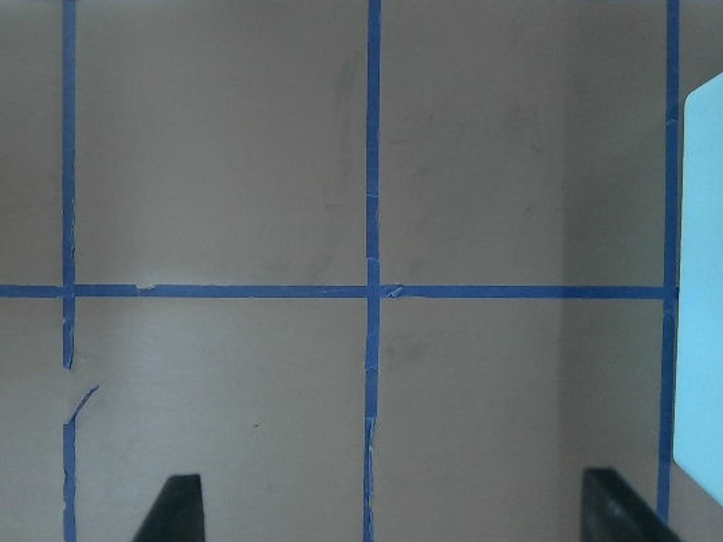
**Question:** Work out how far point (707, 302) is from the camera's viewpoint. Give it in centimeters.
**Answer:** Roughly 45.6 centimeters

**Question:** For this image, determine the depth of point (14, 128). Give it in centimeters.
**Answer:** Roughly 48.6 centimeters

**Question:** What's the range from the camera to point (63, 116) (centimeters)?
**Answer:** Roughly 48.7 centimeters

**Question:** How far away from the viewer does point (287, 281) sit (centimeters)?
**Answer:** Roughly 50.0 centimeters

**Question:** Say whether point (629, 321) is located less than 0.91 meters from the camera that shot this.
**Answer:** Yes

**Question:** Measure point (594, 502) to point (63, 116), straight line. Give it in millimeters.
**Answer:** Roughly 484 millimeters

